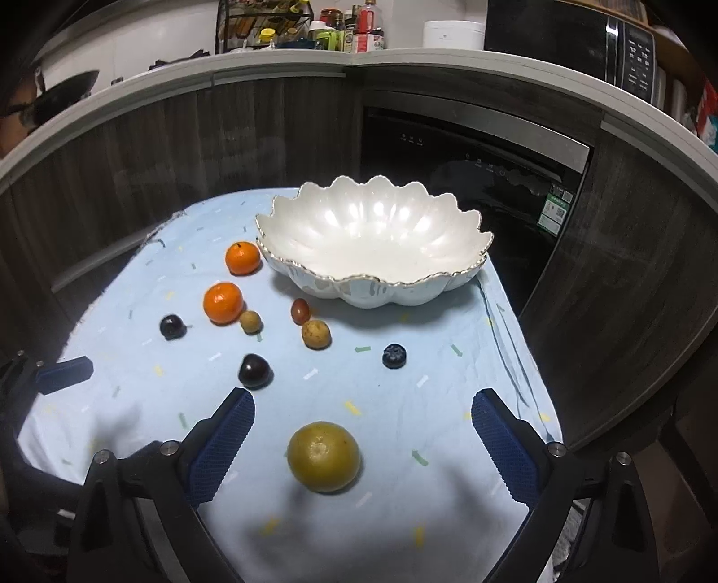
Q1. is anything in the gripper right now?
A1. nothing, the jaws are open

Q2. I'd like to know which is nearer the camera: the blue cloth at (404,516) or the white scalloped bowl at (341,287).
A2. The blue cloth

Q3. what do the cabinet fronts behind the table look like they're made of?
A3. dark wood or wood-look laminate

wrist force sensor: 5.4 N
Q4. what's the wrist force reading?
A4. The wrist force sensor reads 5.4 N.

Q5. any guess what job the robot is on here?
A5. It looks like it's picking up loose fruit, probably to put it in the bowl.

